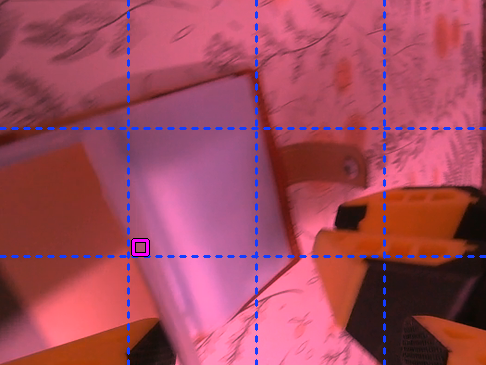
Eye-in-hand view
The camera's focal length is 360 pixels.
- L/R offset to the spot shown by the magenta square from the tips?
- In the left-right direction, the spot shown by the magenta square is displaced from the claw by 5.3 centimetres to the left.
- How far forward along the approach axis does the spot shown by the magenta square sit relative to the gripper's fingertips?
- The fingertips would draw even with the spot shown by the magenta square after a forward move of 4.0 centimetres.
